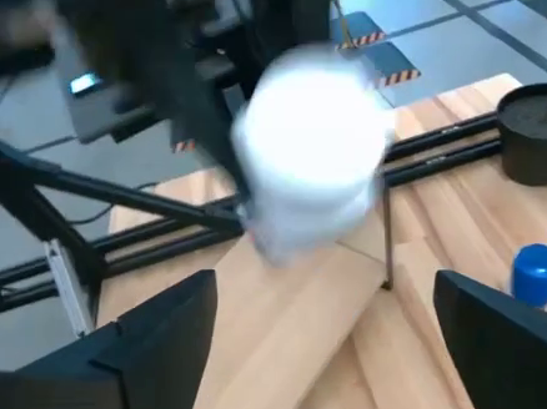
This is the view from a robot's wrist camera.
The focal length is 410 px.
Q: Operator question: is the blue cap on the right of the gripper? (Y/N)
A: Y.
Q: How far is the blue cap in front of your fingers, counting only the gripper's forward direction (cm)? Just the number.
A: 23.8
